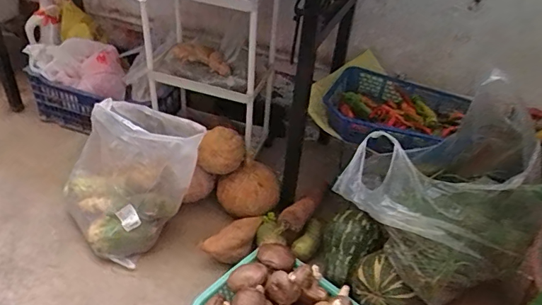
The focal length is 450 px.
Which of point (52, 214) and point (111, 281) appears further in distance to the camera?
point (52, 214)

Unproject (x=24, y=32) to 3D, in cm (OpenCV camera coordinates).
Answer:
(-82.1, -39.8, 146.6)

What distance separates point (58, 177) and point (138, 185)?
0.308 m

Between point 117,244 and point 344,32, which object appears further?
point 344,32

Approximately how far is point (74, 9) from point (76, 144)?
0.409 meters

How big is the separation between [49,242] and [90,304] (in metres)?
0.202

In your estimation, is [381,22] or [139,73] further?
[139,73]

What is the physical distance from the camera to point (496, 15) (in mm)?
968

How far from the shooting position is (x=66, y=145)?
1252mm

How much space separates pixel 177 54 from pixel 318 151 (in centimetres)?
48.4

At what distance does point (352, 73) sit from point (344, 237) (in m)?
0.383

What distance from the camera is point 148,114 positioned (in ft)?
3.336

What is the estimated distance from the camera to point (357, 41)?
3.872 feet

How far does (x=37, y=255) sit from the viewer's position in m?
1.003

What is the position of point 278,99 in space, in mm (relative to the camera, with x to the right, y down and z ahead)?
(23, -165, 1396)

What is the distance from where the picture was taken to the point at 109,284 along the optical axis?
3.161ft

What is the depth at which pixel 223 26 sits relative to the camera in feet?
4.190

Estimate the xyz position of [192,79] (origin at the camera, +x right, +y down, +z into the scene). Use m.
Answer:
(-0.192, -0.177, 1.083)

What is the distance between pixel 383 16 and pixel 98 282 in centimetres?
90.5

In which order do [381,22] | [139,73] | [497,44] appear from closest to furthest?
[497,44]
[381,22]
[139,73]

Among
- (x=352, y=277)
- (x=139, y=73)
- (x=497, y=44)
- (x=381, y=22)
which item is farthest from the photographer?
(x=139, y=73)

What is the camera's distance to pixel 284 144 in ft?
4.494

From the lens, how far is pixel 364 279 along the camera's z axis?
86.9 cm
